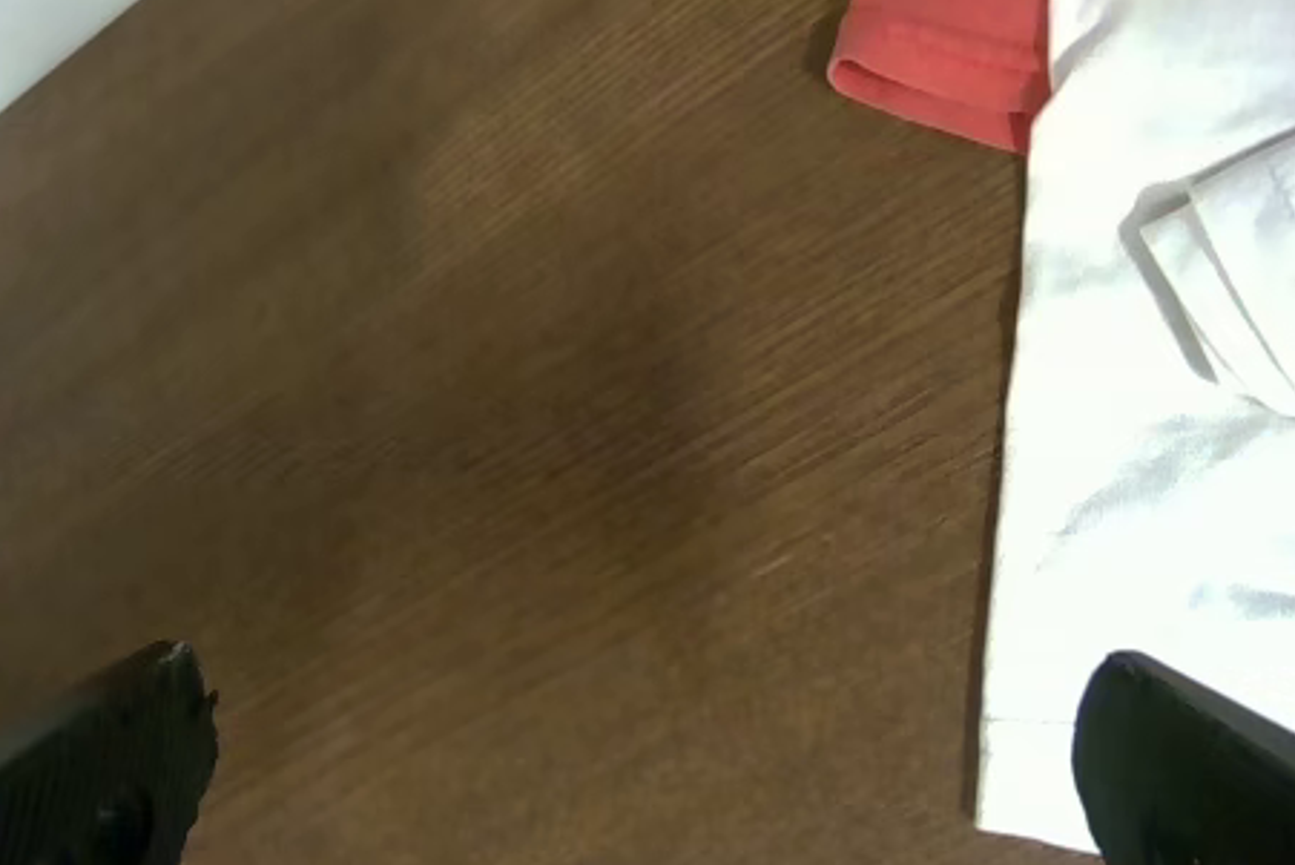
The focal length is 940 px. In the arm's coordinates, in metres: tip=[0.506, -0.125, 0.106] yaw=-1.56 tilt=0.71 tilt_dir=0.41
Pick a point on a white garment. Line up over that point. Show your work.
White garment: at (1287, 524)
Going straight down, the gripper lands at: (809, 625)
Offset right in the image ≈ 0.089 m
Offset up in the image ≈ 0.020 m
Image right, in the arm's axes = (cos(yaw), sin(yaw)) = (cos(-1.56), sin(-1.56)) = (0.011, -1.000)
Image up, in the arm's axes = (-sin(yaw), cos(yaw)) = (1.000, 0.011)
Move = offset right * image right + offset up * image up = 0.089 * (0.011, -1.000) + 0.020 * (1.000, 0.011) = (0.021, -0.089) m
Goal = tip + move = (0.506, -0.125) + (0.021, -0.089) = (0.527, -0.214) m
Distance to move = sqrt(0.021^2 + (-0.089)^2) = 0.091 m
Already lined up (within 0.02 m)? 0.091 >= 0.02, so no
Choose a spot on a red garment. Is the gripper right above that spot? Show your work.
Red garment: at (943, 38)
Going straight down, the gripper lands at: (809, 625)
Offset right in the image ≈ 0.034 m
Offset up in the image ≈ 0.125 m
Image right, in the arm's axes = (cos(yaw), sin(yaw)) = (cos(-1.56), sin(-1.56)) = (0.011, -1.000)
Image up, in the arm's axes = (-sin(yaw), cos(yaw)) = (1.000, 0.011)
Move = offset right * image right + offset up * image up = 0.034 * (0.011, -1.000) + 0.125 * (1.000, 0.011) = (0.125, -0.033) m
Goal = tip + move = (0.506, -0.125) + (0.125, -0.033) = (0.631, -0.158) m
Distance to move = sqrt(0.125^2 + (-0.033)^2) = 0.129 m
Lined up (within 0.02 m)? 0.129 >= 0.02, so no
